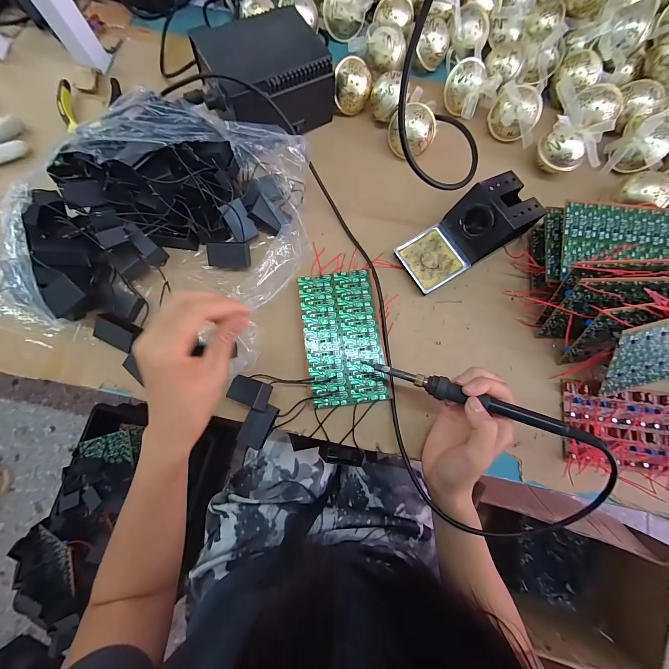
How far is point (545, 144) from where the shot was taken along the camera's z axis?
0.401 metres

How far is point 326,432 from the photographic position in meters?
0.350

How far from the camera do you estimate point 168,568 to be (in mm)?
320

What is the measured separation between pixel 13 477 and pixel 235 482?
1.035 meters

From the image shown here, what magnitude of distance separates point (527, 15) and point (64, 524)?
1.156 m

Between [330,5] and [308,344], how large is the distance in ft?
1.598

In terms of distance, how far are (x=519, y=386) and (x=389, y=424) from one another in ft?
0.539

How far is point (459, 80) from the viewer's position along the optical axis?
409 millimetres

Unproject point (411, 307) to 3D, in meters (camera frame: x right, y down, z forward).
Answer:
(0.097, -0.035, 0.387)

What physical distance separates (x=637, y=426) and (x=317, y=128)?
0.552 meters

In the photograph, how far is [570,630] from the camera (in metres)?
0.818

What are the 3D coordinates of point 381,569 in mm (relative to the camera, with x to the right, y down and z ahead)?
(57, 284, 371)

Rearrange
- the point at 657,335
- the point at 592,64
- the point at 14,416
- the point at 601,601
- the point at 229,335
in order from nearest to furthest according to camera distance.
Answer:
the point at 229,335, the point at 657,335, the point at 592,64, the point at 601,601, the point at 14,416

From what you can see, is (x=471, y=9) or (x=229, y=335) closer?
(x=229, y=335)

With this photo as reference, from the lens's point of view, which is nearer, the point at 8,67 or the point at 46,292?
the point at 46,292

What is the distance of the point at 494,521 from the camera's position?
96.1cm

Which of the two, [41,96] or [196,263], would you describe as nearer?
[196,263]

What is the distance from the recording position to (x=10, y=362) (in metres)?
0.363

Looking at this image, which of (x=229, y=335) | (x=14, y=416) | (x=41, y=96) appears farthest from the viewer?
(x=14, y=416)

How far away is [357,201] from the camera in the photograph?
16.99 inches

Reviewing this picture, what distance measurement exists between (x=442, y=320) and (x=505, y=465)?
7.06 inches

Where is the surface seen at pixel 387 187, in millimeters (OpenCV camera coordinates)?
(74, -205, 427)

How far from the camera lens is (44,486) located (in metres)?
1.017
